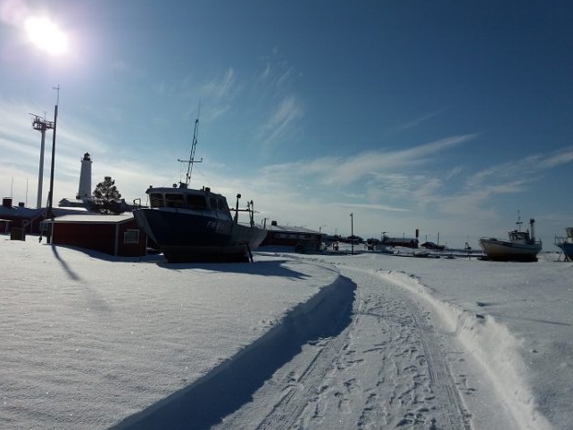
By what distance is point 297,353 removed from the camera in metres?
6.54

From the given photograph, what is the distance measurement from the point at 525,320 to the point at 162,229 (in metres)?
18.3

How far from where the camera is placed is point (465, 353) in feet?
22.3

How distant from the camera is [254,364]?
5650 mm

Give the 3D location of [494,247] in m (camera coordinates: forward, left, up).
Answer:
(40.73, -21.00, -3.30)

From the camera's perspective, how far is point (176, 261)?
22813 mm

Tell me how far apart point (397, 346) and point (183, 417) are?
437 cm

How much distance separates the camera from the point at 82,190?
69.1 m

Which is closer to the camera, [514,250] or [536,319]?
[536,319]

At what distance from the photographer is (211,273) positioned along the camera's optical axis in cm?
1620

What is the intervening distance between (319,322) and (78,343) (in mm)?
5307

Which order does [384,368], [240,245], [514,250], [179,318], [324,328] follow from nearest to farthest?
[384,368], [179,318], [324,328], [240,245], [514,250]

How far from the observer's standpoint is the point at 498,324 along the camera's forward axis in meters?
7.54

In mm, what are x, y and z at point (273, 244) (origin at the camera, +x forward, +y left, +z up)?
(62056, 1986, -4628)

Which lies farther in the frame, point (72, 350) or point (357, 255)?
point (357, 255)

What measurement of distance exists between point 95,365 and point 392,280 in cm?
1716

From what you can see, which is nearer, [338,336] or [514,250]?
[338,336]

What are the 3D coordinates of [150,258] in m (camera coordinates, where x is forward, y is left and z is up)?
(28.26, 9.53, -3.05)

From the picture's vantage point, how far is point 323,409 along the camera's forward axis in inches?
172

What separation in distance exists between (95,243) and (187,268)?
14263 mm

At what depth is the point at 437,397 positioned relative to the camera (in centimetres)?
485

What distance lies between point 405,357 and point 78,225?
28.9 metres

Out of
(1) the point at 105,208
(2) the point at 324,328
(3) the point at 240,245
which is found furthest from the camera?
(1) the point at 105,208
